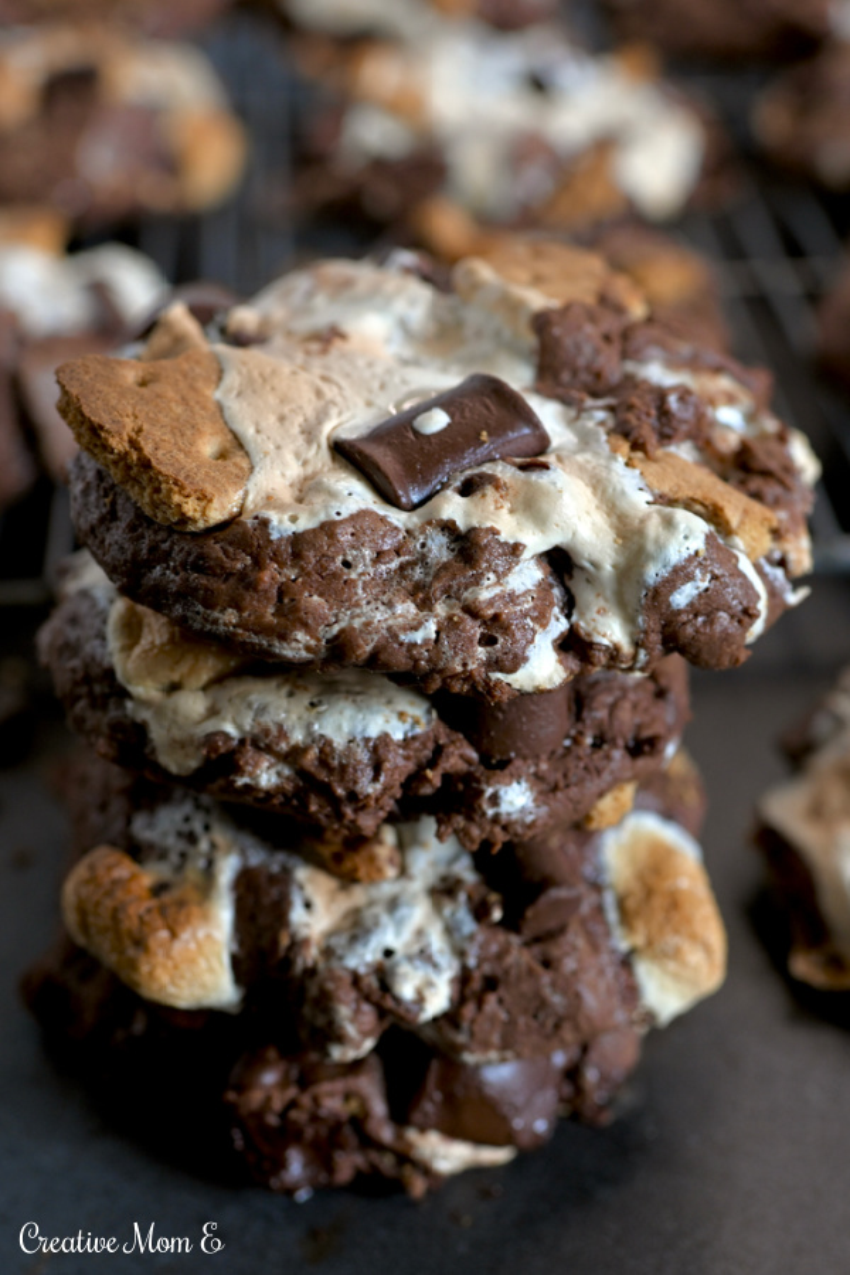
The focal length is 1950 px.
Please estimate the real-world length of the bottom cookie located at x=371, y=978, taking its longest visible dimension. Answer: I make the bottom cookie located at x=371, y=978 about 84 millimeters.
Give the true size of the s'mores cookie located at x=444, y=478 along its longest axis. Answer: I'd say 75 millimeters.
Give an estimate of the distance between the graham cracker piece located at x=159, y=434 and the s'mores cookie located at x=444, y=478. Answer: I get 29 millimeters.
